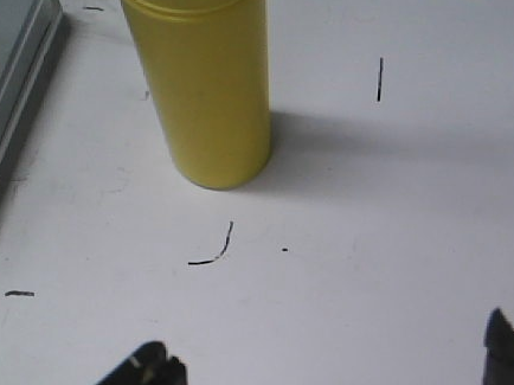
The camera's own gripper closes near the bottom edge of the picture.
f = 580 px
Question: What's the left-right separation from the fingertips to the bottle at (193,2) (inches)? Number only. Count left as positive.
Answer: 2.1

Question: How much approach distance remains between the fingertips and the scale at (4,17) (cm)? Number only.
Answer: 28.3

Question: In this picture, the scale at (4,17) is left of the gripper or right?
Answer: left

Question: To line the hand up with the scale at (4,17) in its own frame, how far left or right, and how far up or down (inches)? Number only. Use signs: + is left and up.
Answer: (7.8, 2.4)

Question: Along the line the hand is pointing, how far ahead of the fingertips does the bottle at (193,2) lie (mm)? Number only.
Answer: 145

